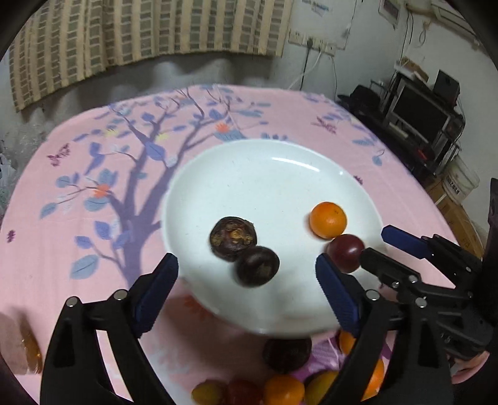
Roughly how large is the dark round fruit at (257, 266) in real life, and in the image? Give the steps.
Physical span ≈ 3.4 cm
Endpoints: (257, 246), (257, 286)
Span in pixels = 286 − 246 = 40 px
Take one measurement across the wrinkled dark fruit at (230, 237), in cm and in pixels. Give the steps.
Physical span ≈ 4.4 cm
Endpoints: (213, 251), (250, 222)
Span in pixels = √((250 − 213)² + (251 − 222)²) = 47 px
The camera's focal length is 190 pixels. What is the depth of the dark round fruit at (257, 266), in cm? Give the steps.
Depth = focal length × physical span ÷ span in pixels = 190 × 3.4 ÷ 40 = 16.1 cm
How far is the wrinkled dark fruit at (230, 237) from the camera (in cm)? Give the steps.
Depth = focal length × physical span ÷ span in pixels = 190 × 4.4 ÷ 47 = 17.8 cm
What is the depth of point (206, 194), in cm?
22.2
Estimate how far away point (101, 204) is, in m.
0.197
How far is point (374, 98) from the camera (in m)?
0.833
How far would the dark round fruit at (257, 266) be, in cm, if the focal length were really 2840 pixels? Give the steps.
Depth = focal length × physical span ÷ span in pixels = 2840 × 3.4 ÷ 40 = 241.4 cm
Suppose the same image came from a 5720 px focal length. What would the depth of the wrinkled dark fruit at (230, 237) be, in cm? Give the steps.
Depth = focal length × physical span ÷ span in pixels = 5720 × 4.4 ÷ 47 = 535.5 cm
